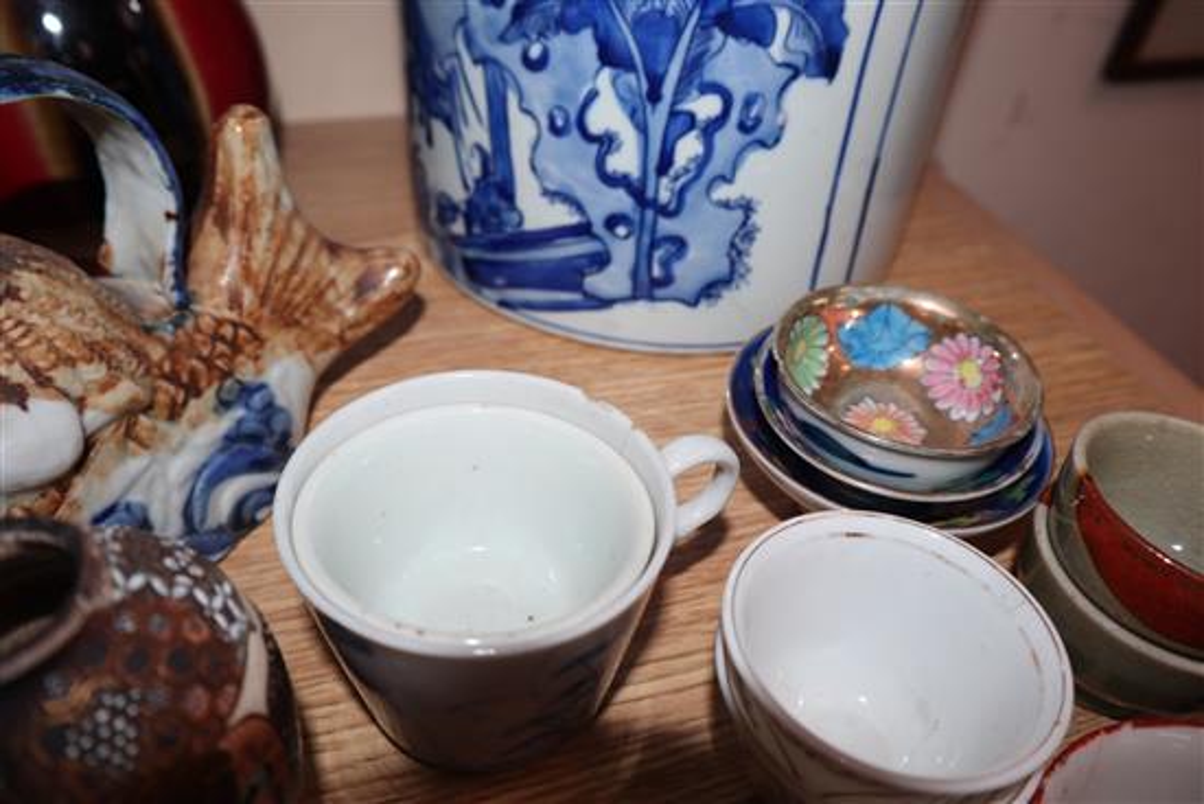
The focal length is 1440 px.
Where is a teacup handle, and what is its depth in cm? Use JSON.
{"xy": [714, 487], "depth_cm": 33.2}
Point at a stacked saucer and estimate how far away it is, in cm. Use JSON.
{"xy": [894, 410], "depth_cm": 40.5}
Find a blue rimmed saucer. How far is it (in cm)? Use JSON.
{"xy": [861, 498], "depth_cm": 35.2}
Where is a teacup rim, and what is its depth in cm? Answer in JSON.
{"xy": [460, 640], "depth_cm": 27.8}
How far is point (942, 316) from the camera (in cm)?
40.6
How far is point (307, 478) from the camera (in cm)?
31.7
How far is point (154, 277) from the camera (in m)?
0.354
